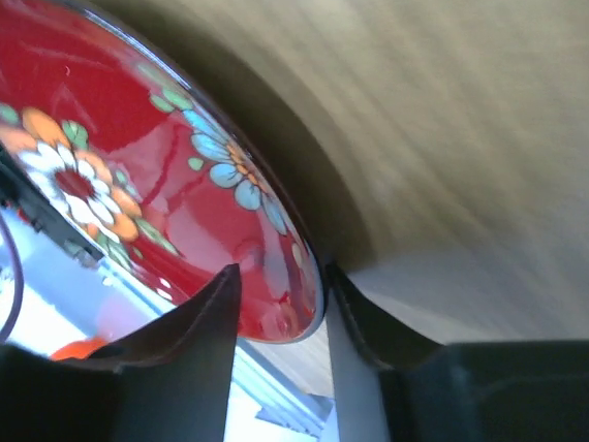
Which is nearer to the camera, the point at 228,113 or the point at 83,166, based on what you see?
the point at 228,113

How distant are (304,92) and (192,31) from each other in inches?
1.30

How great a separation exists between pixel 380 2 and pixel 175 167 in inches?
3.46

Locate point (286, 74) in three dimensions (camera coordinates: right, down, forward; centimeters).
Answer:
(-0.2, -3.5, 9.6)

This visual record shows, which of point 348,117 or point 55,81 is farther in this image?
point 55,81

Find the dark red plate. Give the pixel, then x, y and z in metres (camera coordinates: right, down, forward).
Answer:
[120, 141], at (-0.061, -0.028, 0.141)

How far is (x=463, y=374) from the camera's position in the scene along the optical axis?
32 millimetres

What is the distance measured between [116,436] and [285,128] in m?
0.080

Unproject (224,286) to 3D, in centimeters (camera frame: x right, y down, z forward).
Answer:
(-2.0, 1.9, 11.6)

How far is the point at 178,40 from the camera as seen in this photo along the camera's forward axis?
10.6cm

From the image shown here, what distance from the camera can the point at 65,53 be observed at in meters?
0.119

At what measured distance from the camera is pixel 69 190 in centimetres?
18.8

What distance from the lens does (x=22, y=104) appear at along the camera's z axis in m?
0.149

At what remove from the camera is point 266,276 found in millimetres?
156

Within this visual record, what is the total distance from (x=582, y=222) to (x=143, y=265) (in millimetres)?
185

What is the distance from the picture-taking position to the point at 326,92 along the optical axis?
0.094m

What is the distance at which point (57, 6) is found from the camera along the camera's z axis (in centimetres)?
10.3

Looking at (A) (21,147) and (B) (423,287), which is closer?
(B) (423,287)
